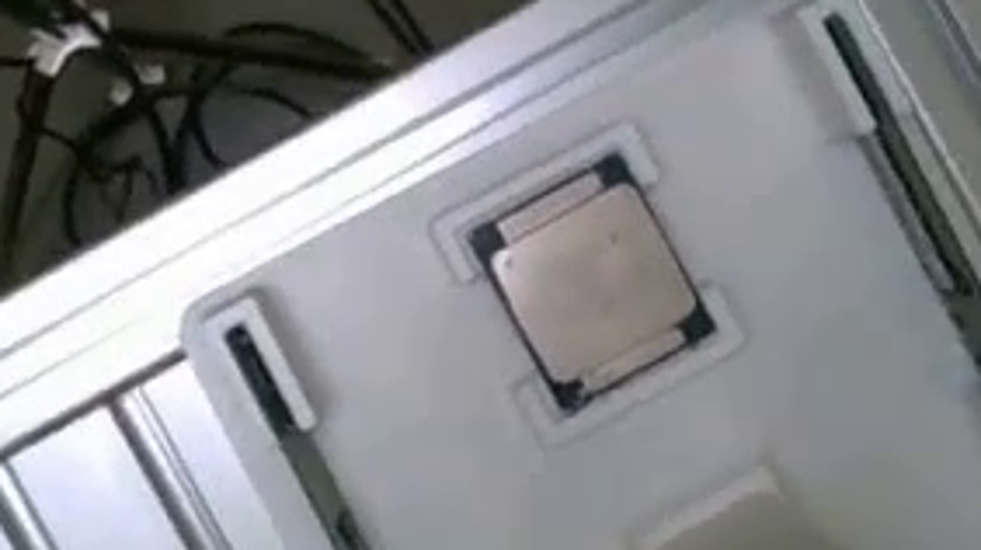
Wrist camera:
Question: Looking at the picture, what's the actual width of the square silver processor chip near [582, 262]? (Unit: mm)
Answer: 43 millimeters

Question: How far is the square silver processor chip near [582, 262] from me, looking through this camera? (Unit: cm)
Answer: 34.0 centimeters

